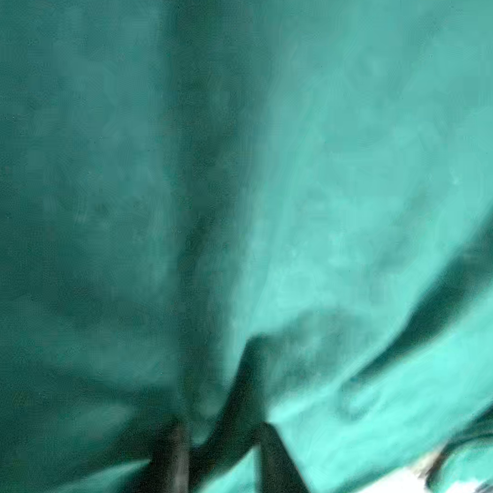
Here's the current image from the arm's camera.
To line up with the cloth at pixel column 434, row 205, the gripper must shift right.
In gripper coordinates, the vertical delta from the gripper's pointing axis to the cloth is 6 centimeters up.
